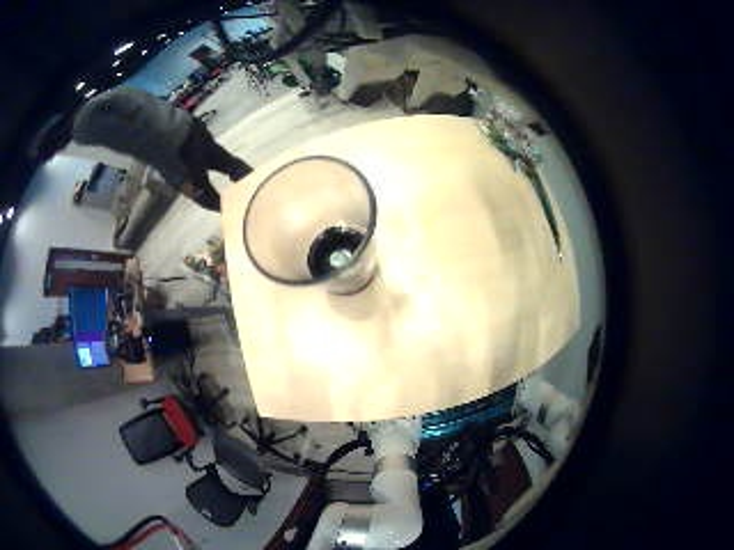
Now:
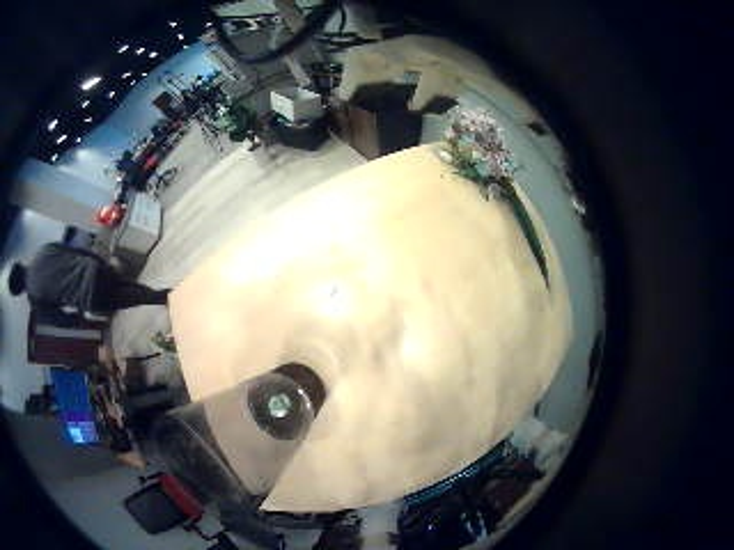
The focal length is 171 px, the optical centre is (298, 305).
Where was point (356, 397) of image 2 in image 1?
[401, 278]
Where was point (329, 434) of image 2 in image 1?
[370, 313]
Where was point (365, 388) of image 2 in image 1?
[409, 271]
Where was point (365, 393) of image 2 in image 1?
[409, 275]
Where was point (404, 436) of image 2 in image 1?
[438, 328]
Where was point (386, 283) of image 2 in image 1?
[432, 193]
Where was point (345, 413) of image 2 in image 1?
[388, 293]
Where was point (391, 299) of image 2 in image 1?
[435, 205]
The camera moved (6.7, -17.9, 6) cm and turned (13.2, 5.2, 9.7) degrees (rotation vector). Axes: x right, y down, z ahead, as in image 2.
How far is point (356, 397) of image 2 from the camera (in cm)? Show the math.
Same point in image 1: (401, 278)
Lens distortion: too large to triangulate
Depth ~ 28.0 cm
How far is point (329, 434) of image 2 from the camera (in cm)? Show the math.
Same point in image 1: (370, 313)
Lens distortion: too large to triangulate
Depth ~ 28.3 cm
